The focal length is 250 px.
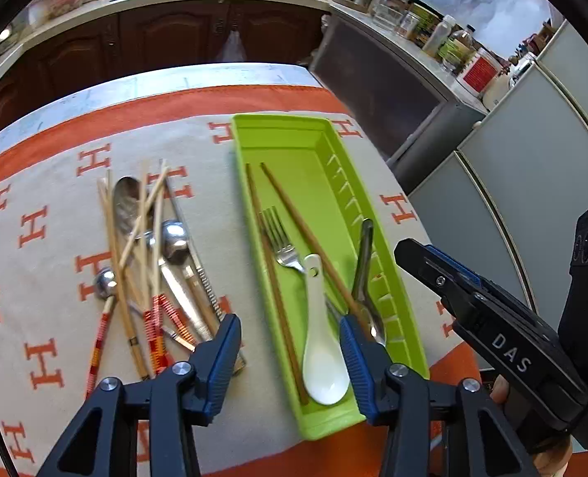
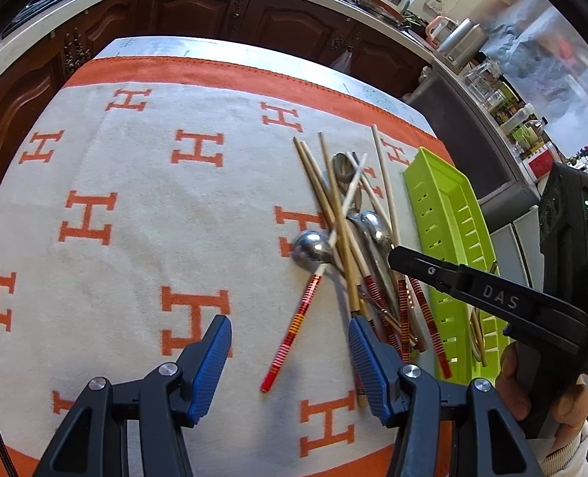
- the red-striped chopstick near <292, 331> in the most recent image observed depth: 0.17m
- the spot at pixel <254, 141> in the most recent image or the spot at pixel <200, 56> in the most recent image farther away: The spot at pixel <200, 56> in the most recent image
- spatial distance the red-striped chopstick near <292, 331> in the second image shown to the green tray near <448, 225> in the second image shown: 0.19m
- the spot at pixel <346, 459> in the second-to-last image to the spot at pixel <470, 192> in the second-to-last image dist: 0.58m
